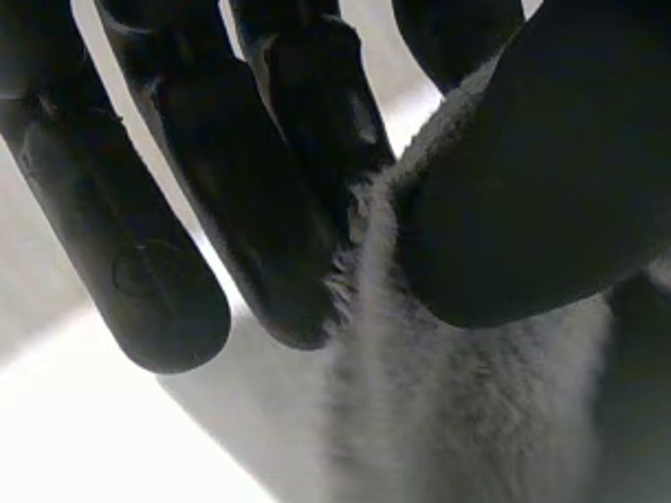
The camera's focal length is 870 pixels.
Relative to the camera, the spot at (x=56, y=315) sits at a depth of 26 in.
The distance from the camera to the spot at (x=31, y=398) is 22 in.
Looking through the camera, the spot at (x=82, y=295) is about 26 in away.
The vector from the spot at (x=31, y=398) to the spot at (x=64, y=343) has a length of 3 in.
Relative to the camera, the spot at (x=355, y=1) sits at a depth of 26 in.
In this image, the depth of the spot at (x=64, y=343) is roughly 24 in.
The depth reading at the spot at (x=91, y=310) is 26 in.
